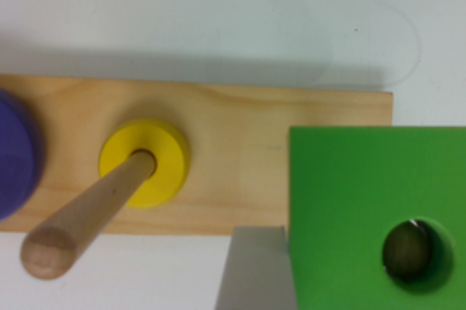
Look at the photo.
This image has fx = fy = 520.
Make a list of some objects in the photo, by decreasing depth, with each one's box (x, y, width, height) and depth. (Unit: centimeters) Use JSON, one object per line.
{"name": "wooden peg board", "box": [0, 75, 392, 160], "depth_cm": 29.6}
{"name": "yellow ring", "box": [99, 118, 91, 89], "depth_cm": 27.5}
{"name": "purple round block", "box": [0, 89, 45, 130], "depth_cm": 27.1}

